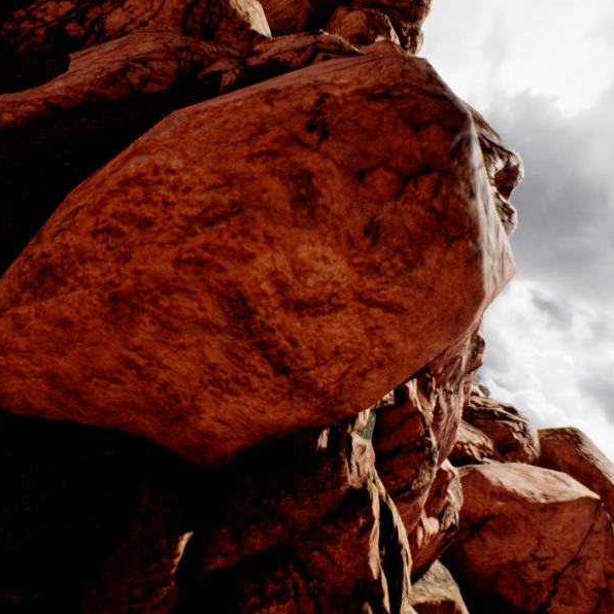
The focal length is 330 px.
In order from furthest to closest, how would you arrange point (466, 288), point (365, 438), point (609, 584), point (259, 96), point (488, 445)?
point (488, 445)
point (609, 584)
point (365, 438)
point (466, 288)
point (259, 96)

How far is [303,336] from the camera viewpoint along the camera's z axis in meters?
2.71

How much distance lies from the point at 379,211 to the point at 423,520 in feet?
61.0

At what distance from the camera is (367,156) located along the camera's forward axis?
7.40 ft

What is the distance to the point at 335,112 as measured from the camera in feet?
7.71

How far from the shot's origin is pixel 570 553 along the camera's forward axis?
955 inches

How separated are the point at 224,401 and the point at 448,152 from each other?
2.62 m

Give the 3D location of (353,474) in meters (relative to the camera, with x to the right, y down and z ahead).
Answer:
(0.49, 1.73, 3.40)

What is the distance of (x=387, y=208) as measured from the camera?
2.32 metres

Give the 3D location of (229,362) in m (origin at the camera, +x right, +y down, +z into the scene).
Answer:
(-0.65, 0.46, 2.76)

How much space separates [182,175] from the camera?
100 inches

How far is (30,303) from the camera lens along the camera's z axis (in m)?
2.83

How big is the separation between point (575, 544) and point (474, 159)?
112 ft

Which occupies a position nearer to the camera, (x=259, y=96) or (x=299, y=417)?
(x=259, y=96)

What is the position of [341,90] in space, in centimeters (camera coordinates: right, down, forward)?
(25, -158, 241)

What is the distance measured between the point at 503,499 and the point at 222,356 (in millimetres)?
29703

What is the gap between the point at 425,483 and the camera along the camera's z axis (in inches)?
225

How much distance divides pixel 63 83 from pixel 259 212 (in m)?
5.37

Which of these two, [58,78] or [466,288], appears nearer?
[466,288]

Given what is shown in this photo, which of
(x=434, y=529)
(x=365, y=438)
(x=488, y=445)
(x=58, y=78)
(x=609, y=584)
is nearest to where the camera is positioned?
(x=365, y=438)

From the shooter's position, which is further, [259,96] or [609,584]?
[609,584]

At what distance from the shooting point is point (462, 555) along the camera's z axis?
2227 centimetres

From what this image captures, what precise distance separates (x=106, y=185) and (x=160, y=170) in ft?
1.86
